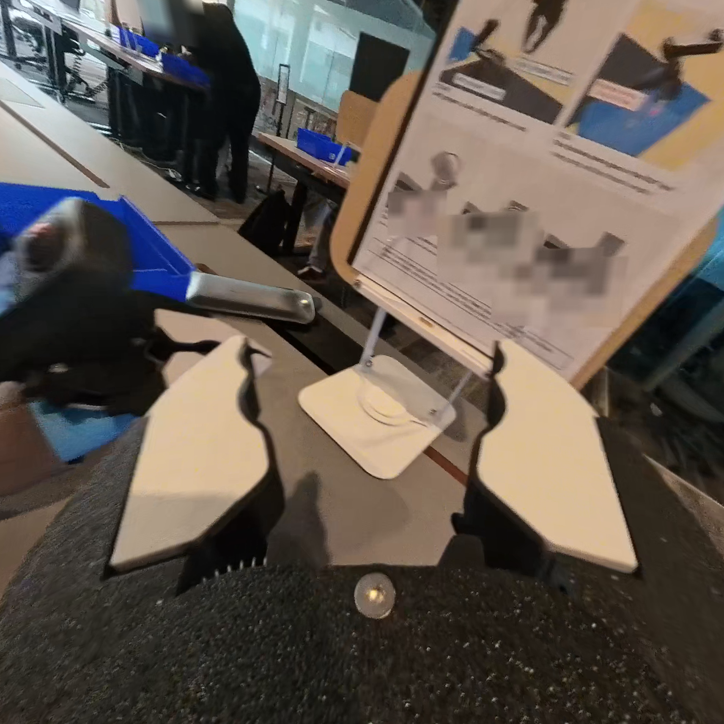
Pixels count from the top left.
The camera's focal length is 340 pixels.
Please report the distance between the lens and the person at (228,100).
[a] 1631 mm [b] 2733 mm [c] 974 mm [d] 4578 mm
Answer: b
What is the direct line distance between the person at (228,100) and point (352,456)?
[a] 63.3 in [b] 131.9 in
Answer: b
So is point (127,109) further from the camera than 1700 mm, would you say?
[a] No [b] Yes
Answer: b
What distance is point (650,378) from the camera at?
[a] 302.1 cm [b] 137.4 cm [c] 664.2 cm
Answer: a
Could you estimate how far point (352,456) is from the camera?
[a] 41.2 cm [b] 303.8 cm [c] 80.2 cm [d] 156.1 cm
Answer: a
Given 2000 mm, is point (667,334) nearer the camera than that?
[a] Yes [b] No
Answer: b
